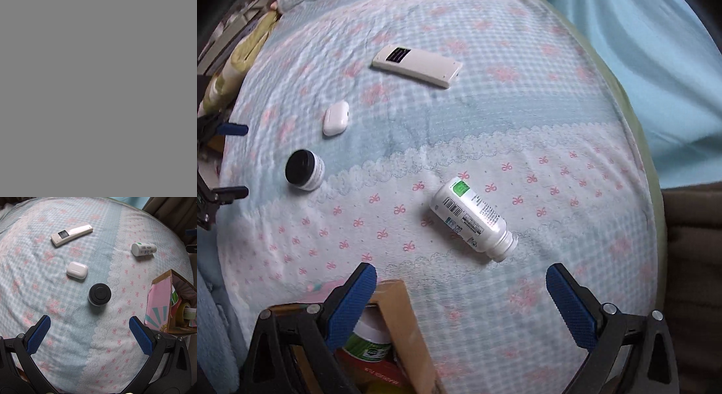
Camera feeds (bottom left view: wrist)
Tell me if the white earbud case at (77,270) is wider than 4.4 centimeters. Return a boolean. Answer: True
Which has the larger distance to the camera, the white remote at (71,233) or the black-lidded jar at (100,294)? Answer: The white remote
